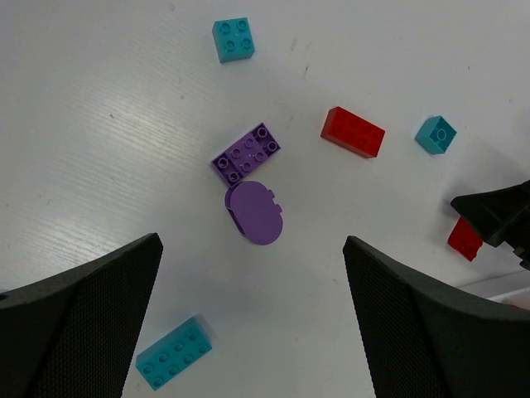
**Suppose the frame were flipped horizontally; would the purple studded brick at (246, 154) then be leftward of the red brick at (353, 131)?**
No

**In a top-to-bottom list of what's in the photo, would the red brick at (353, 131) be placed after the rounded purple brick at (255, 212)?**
No

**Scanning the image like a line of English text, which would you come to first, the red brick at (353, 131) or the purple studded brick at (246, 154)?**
The purple studded brick

